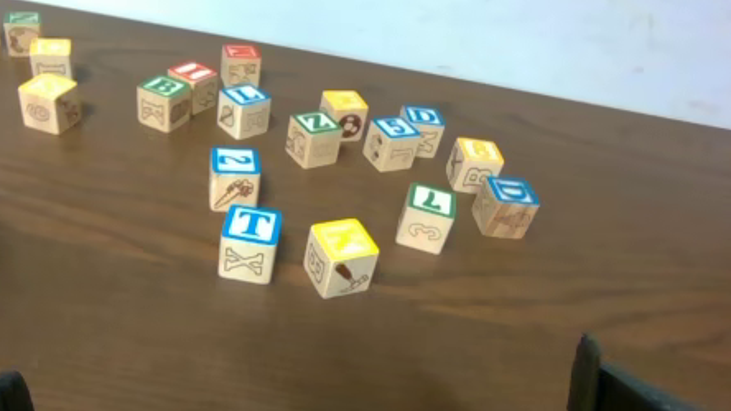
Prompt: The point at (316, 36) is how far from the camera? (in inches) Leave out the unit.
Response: 22.4

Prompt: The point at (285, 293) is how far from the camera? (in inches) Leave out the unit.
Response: 11.4

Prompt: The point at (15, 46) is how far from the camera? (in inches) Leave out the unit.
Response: 17.0

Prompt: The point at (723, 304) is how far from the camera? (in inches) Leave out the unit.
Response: 14.6

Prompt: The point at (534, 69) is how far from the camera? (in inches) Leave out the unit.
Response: 23.2

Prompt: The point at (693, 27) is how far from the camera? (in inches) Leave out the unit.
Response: 22.1

